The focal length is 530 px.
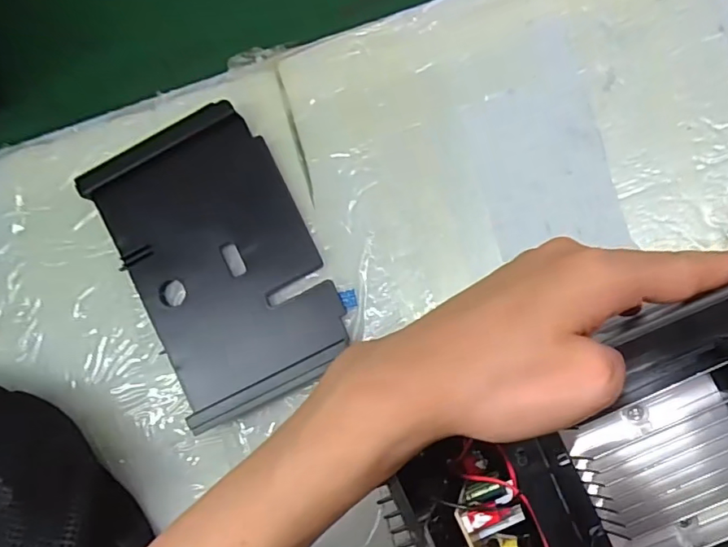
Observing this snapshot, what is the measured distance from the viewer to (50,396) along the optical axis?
388mm

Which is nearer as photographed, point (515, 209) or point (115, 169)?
point (515, 209)

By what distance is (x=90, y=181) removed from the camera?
397 millimetres

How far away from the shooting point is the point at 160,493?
378 mm

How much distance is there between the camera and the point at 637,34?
0.318 m

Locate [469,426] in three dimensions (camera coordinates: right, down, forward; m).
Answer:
(0.037, 0.053, 0.172)

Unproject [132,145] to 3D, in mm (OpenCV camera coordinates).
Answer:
(-148, -81, 395)

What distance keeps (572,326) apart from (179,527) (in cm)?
17.2

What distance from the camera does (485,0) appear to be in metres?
0.345

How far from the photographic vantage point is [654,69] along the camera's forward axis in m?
0.314

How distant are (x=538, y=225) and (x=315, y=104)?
0.165 m

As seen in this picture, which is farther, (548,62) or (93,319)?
(93,319)

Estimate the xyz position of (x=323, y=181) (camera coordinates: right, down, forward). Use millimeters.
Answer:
(-23, -58, 366)

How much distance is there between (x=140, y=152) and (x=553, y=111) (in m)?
0.273

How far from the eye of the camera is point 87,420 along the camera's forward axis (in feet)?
1.254

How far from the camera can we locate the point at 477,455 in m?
0.290

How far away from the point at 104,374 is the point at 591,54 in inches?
15.13

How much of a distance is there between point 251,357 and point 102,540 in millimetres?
141

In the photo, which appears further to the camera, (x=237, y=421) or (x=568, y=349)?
(x=237, y=421)

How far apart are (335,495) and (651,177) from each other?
262 mm

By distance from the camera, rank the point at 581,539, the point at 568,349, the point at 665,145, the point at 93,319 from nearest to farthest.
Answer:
1. the point at 568,349
2. the point at 581,539
3. the point at 665,145
4. the point at 93,319

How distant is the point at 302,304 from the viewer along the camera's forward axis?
1.171 feet

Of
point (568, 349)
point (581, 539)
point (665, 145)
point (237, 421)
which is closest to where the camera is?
point (568, 349)
